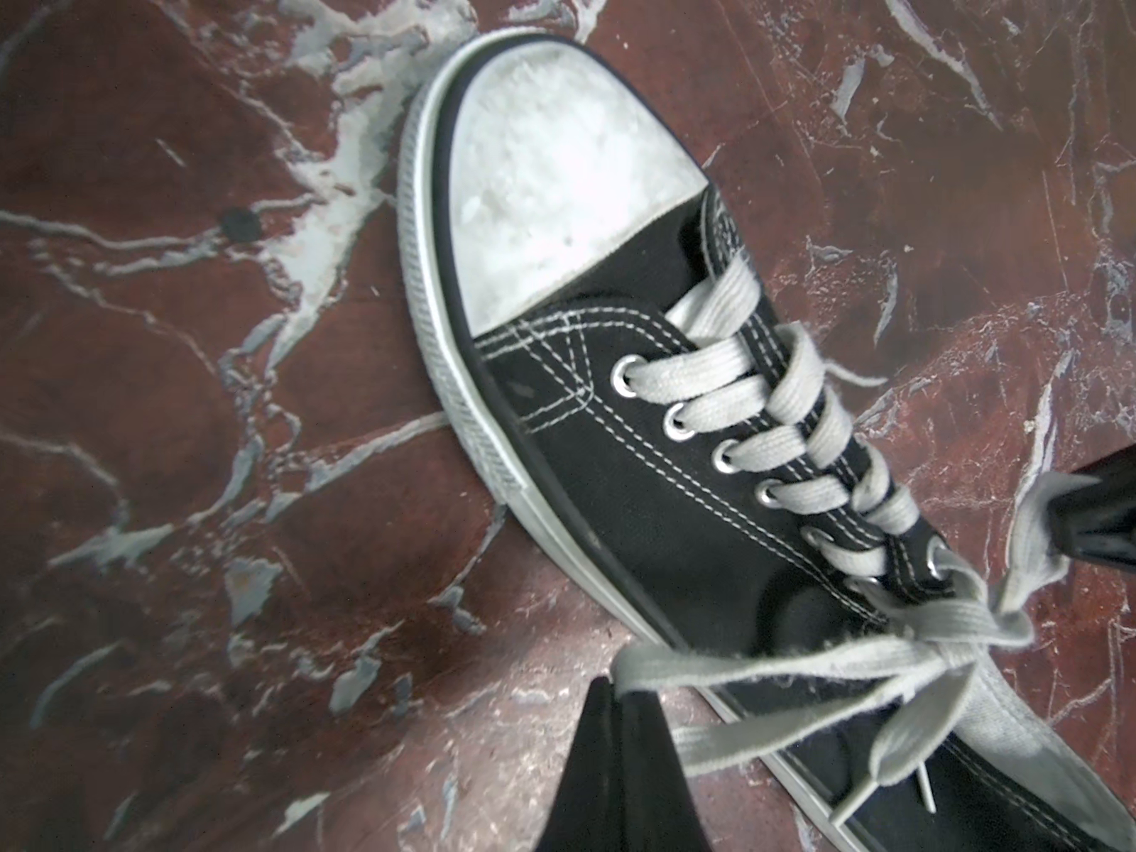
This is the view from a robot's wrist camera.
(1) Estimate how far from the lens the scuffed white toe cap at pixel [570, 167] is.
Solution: ~102 millimetres
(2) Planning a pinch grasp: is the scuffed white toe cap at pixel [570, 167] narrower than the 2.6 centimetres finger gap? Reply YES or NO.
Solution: NO
